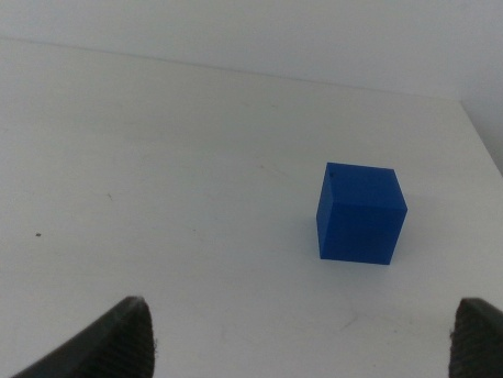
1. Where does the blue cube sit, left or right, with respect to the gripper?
right
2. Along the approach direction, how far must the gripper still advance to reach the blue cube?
20.7 cm
